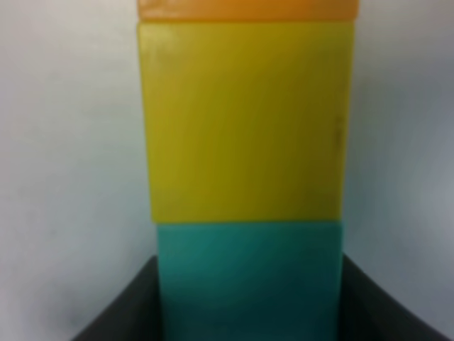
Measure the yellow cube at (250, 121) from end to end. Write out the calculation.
True size ~ 4.5 cm
Endpoints: (145, 122), (346, 121)
Size in the image = sqrt((346 - 145)**2 + (122 - 121)**2) = 201 px
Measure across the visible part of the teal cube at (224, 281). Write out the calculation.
True size ~ 4.5 cm
Endpoints: (160, 281), (340, 281)
Size in the image = 340 - 160 = 180 px
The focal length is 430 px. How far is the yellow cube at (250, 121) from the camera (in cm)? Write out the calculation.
Distance = focal length * true size / size in the image = 430 * 4.5 / 201 = 9.6 cm
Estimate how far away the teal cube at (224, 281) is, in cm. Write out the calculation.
Distance = focal length * true size / size in the image = 430 * 4.5 / 180 = 10.8 cm
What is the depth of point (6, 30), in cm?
12.0
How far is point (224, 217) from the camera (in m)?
0.104
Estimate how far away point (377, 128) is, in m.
0.132
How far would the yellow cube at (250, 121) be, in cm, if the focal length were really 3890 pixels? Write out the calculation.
Distance = focal length * true size / size in the image = 3890 * 4.5 / 201 = 87.1 cm
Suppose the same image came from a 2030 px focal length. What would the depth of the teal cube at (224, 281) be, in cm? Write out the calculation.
Distance = focal length * true size / size in the image = 2030 * 4.5 / 180 = 50.8 cm
